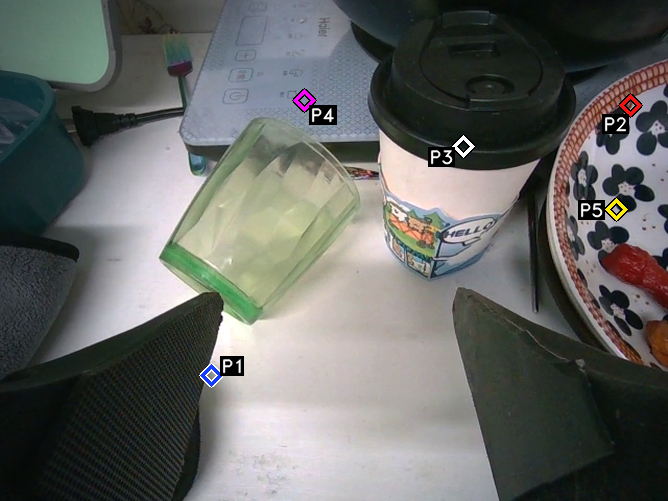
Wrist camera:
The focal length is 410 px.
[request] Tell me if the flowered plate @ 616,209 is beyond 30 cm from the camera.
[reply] No
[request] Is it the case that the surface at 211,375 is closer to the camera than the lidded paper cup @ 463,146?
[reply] No
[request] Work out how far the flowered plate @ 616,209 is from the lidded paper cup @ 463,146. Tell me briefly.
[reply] I get 12.3 cm.
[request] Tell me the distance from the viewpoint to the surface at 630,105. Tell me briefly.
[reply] About 22.1 cm from the camera.
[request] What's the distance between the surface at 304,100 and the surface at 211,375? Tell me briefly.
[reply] That's roughly 18.6 cm.
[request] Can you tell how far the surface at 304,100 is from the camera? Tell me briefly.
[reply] 28.0 cm.
